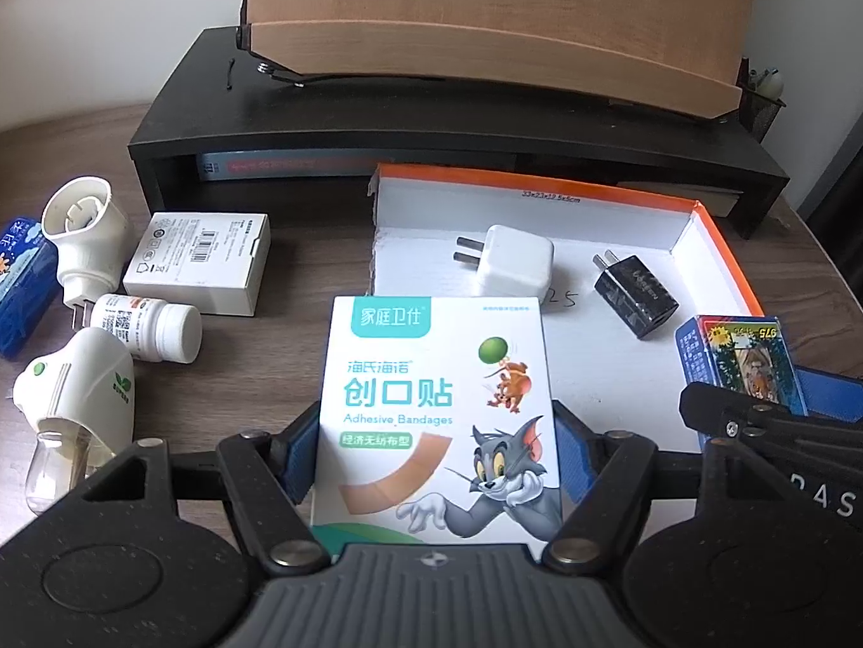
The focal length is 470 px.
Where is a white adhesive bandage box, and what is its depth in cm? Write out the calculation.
Location: (437, 416)
Opposite edges: (320, 412), (554, 425)
Span in pixels = √((554 − 320)² + (425 − 412)²) = 234 px
Real span ≈ 6.5 cm
Distance from the camera = focal length × real span ÷ span in pixels = 470 × 6.5 ÷ 234 = 13.1 cm
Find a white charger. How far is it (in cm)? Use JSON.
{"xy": [513, 270], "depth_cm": 25.2}
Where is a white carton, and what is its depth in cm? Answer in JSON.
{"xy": [199, 260], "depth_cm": 23.0}
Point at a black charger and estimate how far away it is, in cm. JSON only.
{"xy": [634, 302], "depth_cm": 26.3}
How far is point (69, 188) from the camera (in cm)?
20.8
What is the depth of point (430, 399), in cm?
13.1
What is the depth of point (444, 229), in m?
0.300
